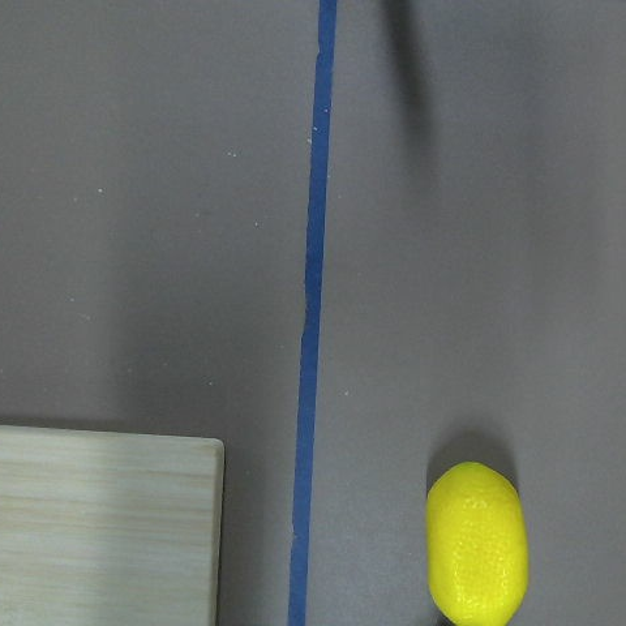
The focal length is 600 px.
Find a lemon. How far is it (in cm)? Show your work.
Pixel: (479, 567)
Endpoints: (428, 545), (526, 542)
Apparent span = √((526 - 428)² + (545 - 542)²) = 98 px
Real span ≈ 5.0 cm
Depth = focal length × real span / apparent span = 600 × 5.0 / 98 = 30.6 cm
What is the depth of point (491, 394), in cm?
34.8
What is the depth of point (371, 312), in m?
0.35
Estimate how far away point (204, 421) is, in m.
0.35
